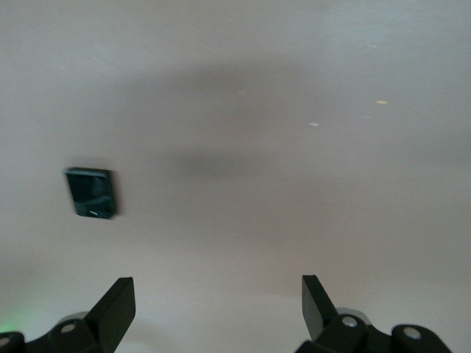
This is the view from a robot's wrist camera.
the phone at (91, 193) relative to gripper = Left 21.9 cm / up 0.1 cm / forward 29.2 cm.
